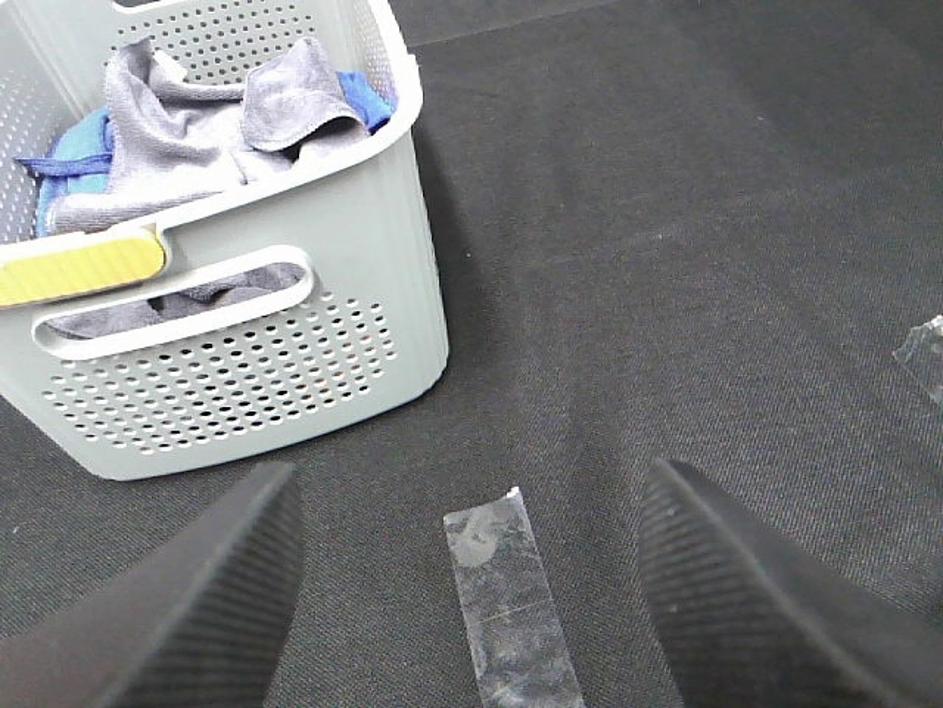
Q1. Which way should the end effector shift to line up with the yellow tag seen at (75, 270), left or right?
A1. left

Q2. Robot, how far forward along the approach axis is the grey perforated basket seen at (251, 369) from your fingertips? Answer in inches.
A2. 9.3 inches

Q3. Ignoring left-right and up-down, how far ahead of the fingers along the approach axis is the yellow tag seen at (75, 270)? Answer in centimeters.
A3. 17.9 centimeters

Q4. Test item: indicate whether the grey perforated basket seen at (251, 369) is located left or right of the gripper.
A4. left

